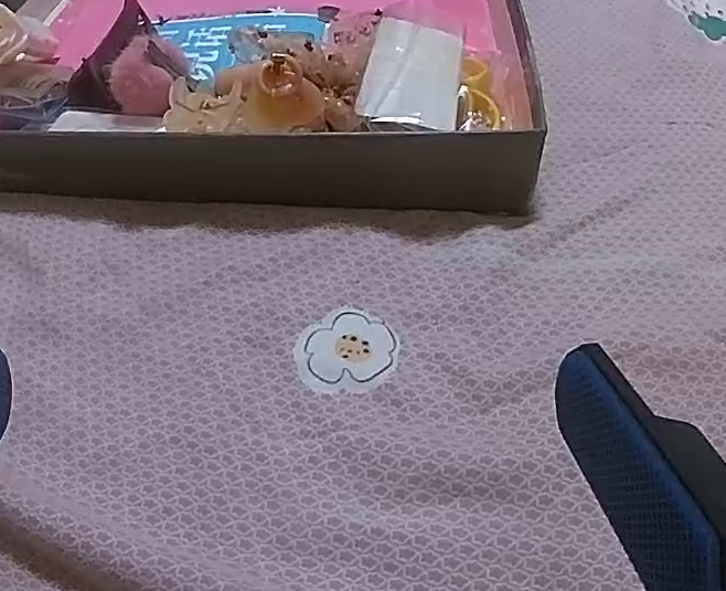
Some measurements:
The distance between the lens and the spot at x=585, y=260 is 24.0 cm.
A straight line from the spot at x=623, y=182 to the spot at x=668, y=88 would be 7.9 cm long.
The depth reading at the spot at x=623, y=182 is 26.6 cm.
